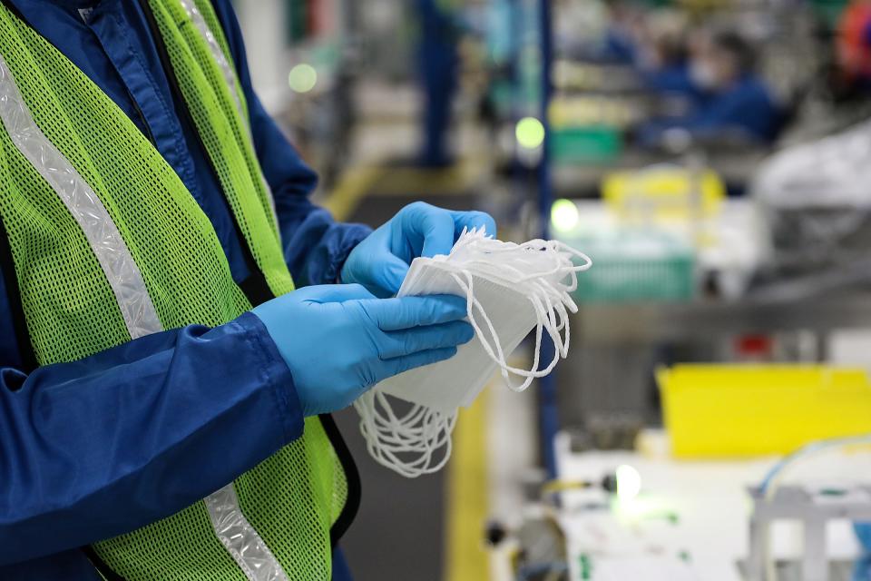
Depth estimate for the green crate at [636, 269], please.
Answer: about 4.32 m
